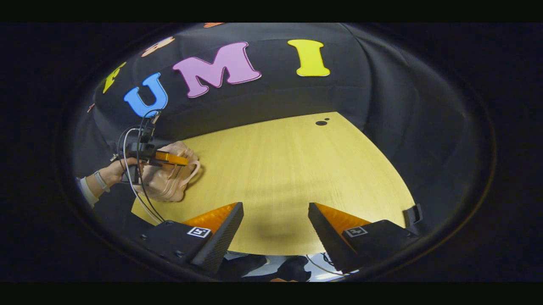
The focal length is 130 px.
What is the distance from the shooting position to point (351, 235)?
0.197 ft

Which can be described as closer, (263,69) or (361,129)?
(263,69)

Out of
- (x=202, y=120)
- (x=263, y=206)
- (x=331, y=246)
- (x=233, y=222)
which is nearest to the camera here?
(x=331, y=246)

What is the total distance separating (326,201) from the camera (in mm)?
273

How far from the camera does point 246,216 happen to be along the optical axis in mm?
287

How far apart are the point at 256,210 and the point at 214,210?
193 millimetres

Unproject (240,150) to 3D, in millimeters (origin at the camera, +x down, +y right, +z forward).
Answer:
(-58, -126, 512)

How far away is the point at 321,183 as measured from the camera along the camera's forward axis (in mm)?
314

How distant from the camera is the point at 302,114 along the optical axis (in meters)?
0.66

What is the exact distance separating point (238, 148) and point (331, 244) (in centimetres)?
50.9

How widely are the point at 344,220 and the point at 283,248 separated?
7.47 inches

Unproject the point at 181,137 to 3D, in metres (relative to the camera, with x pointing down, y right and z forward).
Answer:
(-0.201, -0.622, 0.693)

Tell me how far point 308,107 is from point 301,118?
0.09 meters

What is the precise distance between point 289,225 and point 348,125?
0.53 m

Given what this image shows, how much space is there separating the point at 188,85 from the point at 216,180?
1.810ft

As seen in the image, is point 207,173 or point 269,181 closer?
point 269,181

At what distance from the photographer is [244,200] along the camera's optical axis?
326 millimetres

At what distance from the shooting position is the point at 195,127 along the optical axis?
26.33 inches

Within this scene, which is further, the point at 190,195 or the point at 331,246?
the point at 190,195

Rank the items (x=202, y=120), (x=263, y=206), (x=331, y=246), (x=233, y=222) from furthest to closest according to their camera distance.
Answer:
(x=202, y=120), (x=263, y=206), (x=233, y=222), (x=331, y=246)

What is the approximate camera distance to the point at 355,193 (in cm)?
26.2

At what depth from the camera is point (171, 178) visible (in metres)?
0.33

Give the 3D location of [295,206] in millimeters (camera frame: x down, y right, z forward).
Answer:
(117, 57, 283)
